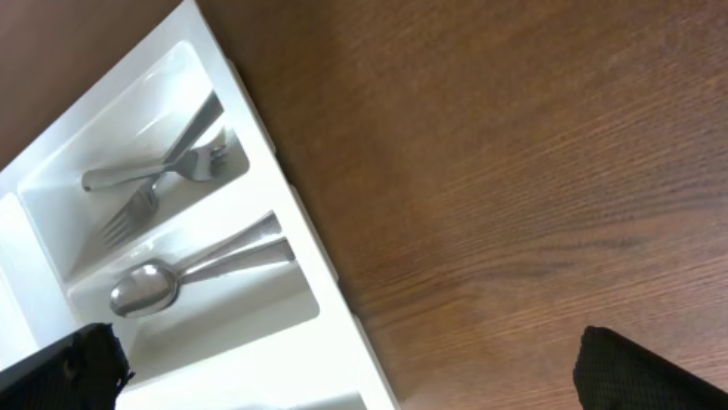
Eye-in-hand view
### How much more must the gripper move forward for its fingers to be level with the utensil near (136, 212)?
Still 29.1 cm.

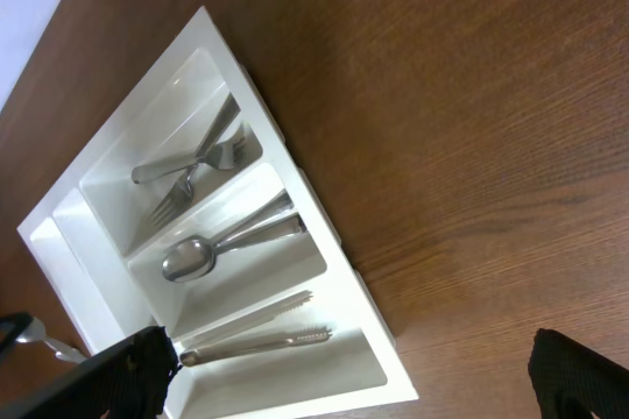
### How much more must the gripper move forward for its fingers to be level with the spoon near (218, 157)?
Still 27.1 cm.

